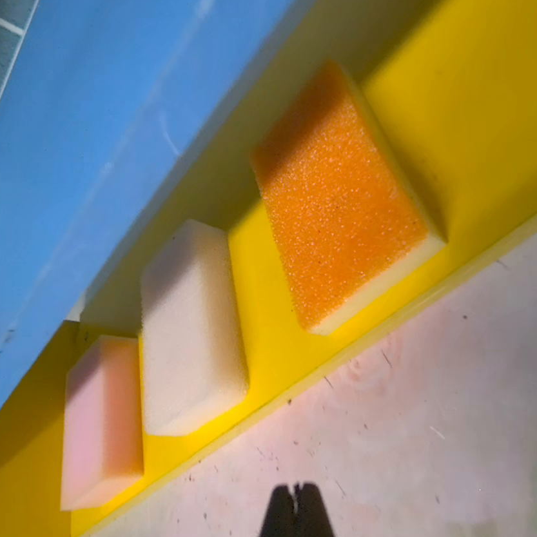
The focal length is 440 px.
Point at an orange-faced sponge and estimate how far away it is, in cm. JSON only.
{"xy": [354, 235], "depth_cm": 18.4}
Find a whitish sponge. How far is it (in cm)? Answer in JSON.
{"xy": [196, 383], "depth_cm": 22.8}
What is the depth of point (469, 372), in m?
0.17
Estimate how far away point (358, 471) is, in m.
0.20
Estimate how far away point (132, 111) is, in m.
0.09
